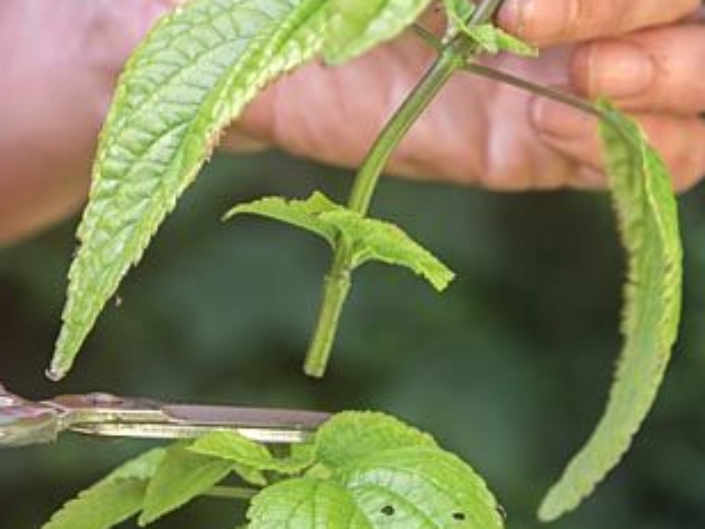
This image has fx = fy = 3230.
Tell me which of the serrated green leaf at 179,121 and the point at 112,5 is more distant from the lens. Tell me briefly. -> The point at 112,5 is deeper.
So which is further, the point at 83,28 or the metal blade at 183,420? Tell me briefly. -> The point at 83,28, by depth.
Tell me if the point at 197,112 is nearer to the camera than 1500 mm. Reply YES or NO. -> YES
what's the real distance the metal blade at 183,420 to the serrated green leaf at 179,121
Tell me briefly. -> Approximately 89 mm.
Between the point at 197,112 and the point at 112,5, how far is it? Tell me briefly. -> It comes to 300 mm.
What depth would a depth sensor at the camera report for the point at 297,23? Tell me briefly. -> It's about 737 mm away.
